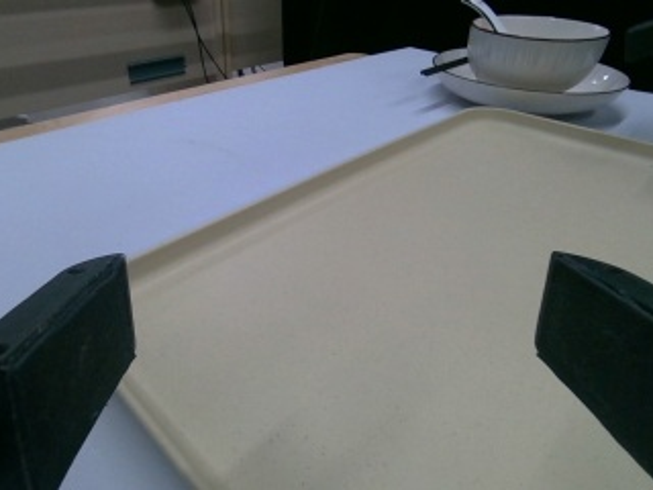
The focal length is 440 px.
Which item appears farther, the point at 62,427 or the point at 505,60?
the point at 505,60

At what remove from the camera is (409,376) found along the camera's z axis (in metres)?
0.17

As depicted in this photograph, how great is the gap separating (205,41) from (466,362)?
1.51m

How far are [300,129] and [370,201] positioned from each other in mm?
131

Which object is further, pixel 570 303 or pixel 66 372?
pixel 570 303

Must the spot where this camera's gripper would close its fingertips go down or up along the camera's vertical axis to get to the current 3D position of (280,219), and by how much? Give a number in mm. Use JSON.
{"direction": "up", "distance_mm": 22}

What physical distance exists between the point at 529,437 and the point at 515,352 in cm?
3.8

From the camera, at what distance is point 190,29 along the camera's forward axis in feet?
4.50

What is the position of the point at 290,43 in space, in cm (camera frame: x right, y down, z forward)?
(-11.4, -62.9, 137.7)

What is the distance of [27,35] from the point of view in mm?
1056

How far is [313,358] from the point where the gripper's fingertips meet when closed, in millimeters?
68

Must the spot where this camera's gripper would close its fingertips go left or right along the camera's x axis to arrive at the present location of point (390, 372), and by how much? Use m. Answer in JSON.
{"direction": "right", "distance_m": 0.025}

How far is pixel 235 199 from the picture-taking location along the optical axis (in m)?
0.27

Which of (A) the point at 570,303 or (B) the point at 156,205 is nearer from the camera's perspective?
(A) the point at 570,303

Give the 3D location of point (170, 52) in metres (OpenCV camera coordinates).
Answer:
(-0.493, -0.609, 1.353)

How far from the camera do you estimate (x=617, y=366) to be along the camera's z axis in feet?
0.26

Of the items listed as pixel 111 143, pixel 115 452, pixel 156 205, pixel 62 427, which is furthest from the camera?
pixel 111 143

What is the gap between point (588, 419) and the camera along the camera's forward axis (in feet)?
0.52

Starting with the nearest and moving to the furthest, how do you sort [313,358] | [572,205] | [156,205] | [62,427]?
[62,427] → [313,358] → [156,205] → [572,205]

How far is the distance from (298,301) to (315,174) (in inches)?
4.14

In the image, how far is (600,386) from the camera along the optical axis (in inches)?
3.24

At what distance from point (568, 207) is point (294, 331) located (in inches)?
7.71

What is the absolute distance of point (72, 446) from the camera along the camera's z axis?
68 mm

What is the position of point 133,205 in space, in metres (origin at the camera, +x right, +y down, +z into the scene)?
(-0.117, -0.024, 0.259)

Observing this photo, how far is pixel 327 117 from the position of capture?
401mm

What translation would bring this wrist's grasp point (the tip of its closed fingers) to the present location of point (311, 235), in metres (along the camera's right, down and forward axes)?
(-0.008, -0.013, 0.126)

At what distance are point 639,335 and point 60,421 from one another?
0.300 ft
